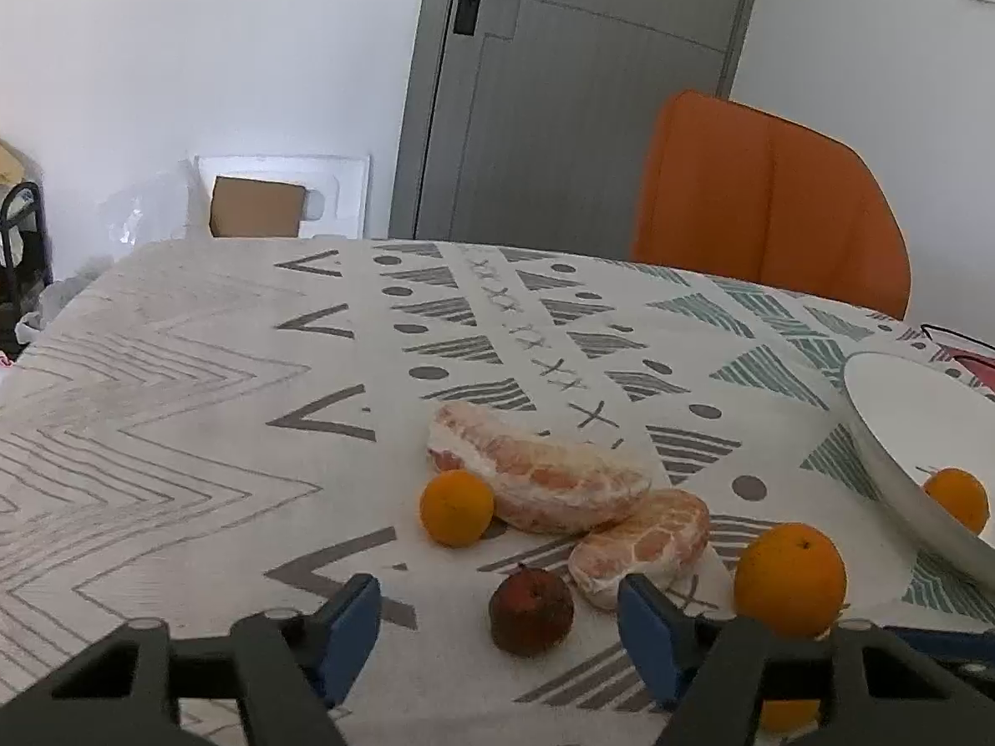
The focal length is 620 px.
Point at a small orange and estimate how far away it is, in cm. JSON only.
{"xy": [456, 506], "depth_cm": 19.7}
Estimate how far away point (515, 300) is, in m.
0.367
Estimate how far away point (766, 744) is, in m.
0.154
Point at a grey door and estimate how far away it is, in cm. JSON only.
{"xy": [576, 65], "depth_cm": 137.6}
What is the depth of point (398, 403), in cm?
25.8
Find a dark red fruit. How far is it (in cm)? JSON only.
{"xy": [531, 611], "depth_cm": 16.8}
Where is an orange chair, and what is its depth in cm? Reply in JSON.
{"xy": [769, 208], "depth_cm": 74.0}
